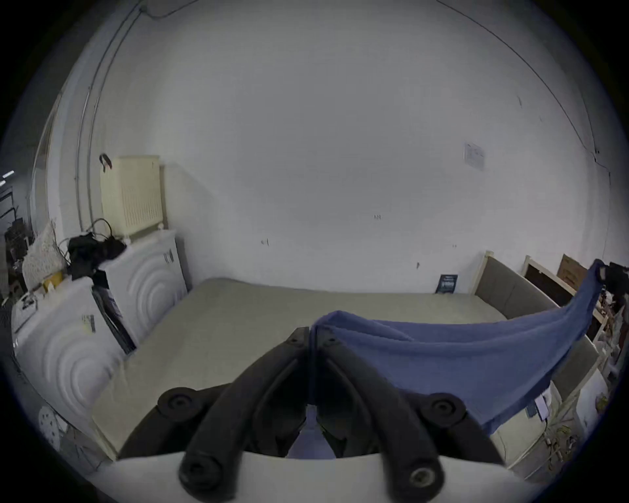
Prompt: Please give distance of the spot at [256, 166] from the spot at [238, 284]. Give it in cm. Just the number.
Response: 71.8

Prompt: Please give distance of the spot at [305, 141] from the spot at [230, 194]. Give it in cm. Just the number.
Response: 52.0

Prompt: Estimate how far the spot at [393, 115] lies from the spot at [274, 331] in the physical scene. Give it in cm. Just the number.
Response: 126.4

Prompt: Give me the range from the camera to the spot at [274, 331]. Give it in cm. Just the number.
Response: 76.1

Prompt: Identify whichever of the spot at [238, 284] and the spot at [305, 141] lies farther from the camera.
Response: spot at [238, 284]

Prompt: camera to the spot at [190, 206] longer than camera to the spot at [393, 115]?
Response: yes

